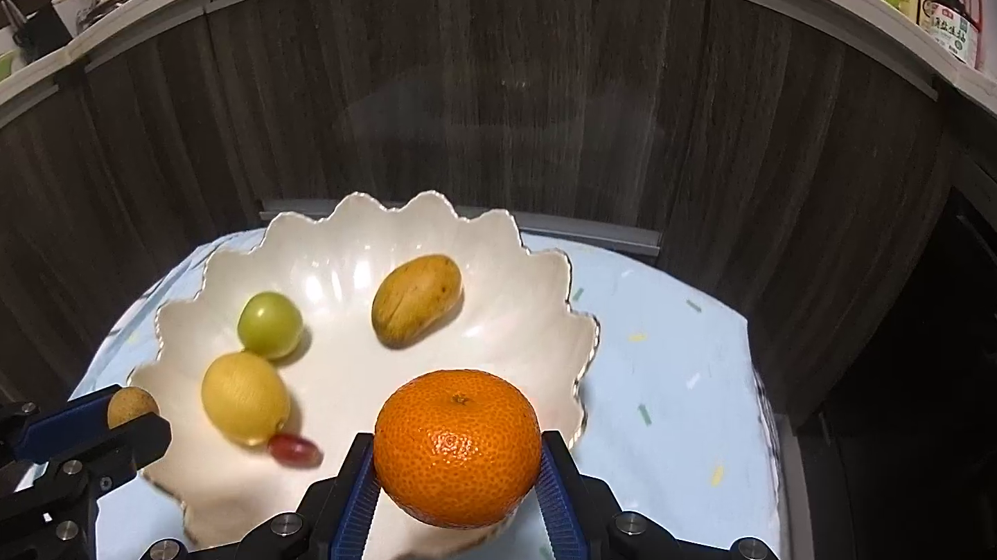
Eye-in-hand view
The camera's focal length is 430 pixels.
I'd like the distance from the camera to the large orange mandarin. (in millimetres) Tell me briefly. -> The large orange mandarin appears at a camera distance of 99 mm.
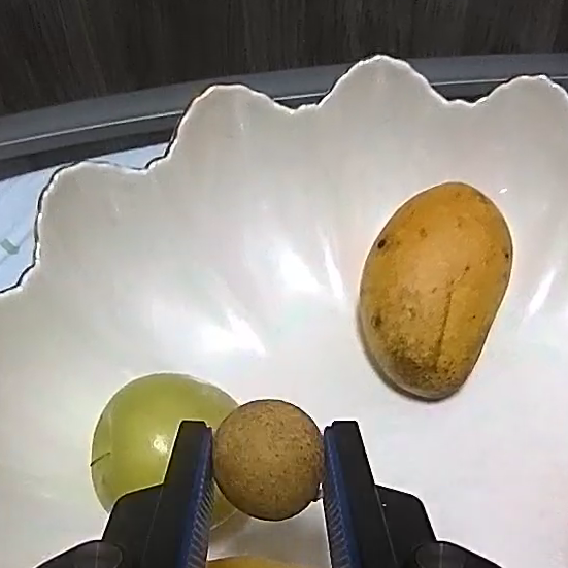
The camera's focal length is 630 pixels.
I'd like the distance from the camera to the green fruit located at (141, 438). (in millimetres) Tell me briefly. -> The green fruit located at (141, 438) appears at a camera distance of 158 mm.
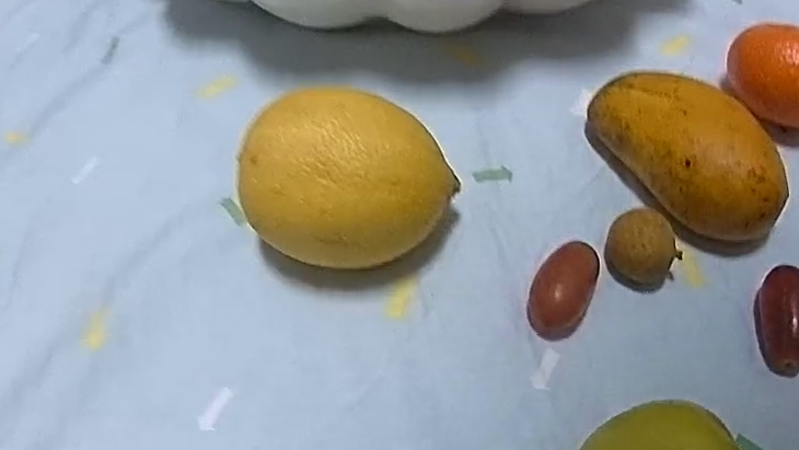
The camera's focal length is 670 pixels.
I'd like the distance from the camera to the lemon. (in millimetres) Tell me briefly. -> The lemon appears at a camera distance of 174 mm.
